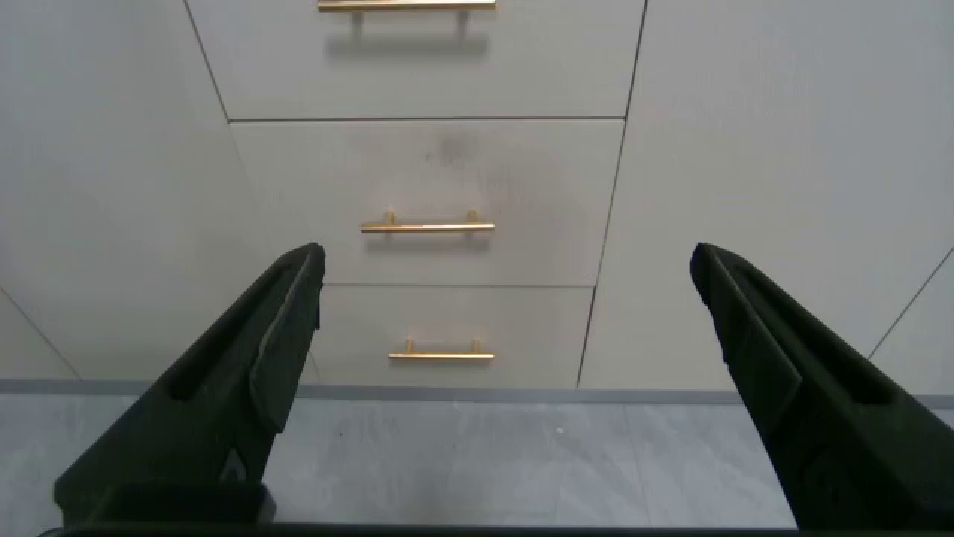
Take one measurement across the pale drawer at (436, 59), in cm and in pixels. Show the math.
Physical size ≈ 41.0 cm
Edges: (209, 59), (634, 59)
Size in the image = 634 - 209 = 425 px
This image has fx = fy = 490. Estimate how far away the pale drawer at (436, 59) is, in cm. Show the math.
Depth = focal length * physical size / size in the image = 490 * 41.0 / 425 = 47.3 cm
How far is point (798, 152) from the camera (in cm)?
52.5
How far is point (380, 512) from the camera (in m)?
0.731
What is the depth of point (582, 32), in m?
0.450
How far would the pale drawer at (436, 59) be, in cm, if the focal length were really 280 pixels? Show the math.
Depth = focal length * physical size / size in the image = 280 * 41.0 / 425 = 27.0 cm
